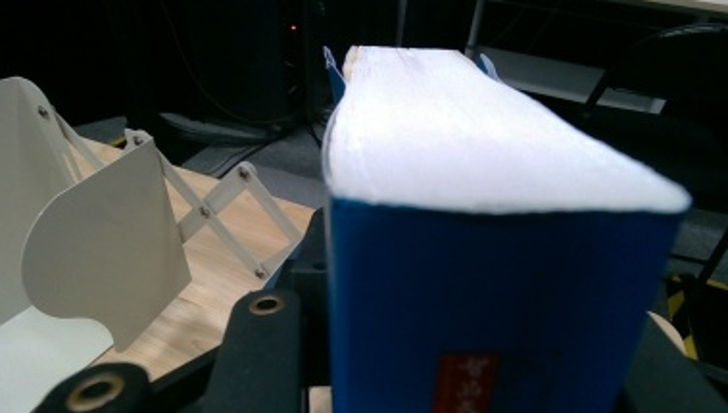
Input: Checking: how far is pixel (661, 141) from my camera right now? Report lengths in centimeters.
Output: Looks like 110.6 centimeters.
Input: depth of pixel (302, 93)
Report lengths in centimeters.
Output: About 174.5 centimeters.
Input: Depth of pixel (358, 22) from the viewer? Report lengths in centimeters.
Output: About 156.4 centimeters from the camera.
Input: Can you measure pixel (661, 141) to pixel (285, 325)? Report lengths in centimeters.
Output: They're about 133.8 centimeters apart.
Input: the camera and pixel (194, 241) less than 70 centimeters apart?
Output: yes
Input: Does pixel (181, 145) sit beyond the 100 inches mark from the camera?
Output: no
